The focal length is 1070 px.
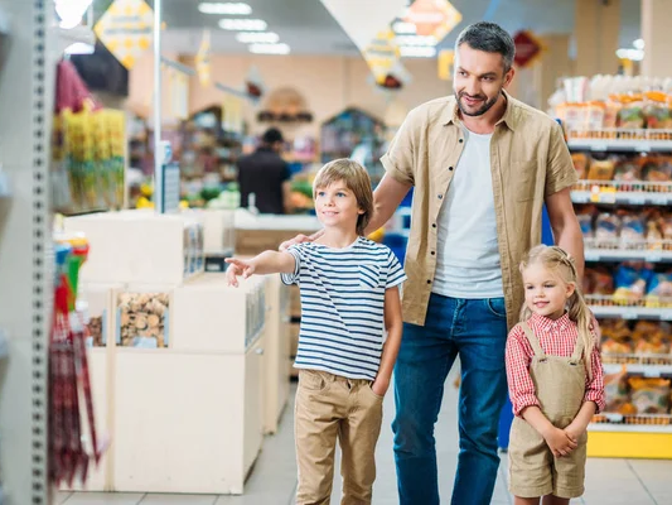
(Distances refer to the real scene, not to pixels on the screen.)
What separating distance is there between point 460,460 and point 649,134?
9.88 ft

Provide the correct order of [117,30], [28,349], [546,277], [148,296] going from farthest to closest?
[117,30] → [148,296] → [546,277] → [28,349]

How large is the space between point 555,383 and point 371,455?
0.62 meters

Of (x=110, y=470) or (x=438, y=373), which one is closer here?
(x=438, y=373)

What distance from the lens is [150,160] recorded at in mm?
20096

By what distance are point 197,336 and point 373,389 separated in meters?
1.56

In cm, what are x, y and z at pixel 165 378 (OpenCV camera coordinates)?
(-74, 55, 467)

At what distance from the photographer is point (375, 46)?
14314 mm

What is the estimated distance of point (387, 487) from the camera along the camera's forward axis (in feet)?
16.7

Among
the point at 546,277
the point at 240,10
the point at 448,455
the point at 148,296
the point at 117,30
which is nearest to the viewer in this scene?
the point at 546,277

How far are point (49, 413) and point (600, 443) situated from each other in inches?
166

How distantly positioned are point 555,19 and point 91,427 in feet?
52.8

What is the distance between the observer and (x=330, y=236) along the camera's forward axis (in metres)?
3.34

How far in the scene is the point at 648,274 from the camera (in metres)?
5.96

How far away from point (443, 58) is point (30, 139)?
55.9 feet

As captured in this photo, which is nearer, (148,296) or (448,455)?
(148,296)

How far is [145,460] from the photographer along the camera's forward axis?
15.4 feet

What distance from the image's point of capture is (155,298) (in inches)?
185

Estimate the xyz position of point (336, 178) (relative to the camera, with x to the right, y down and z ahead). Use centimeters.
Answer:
(0, -23, 330)

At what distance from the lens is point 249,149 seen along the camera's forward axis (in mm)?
22324

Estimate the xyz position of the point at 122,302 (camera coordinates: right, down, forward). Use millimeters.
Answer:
(-935, 219, 4693)

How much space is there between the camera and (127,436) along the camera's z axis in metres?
4.69

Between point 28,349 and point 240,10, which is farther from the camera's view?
point 240,10
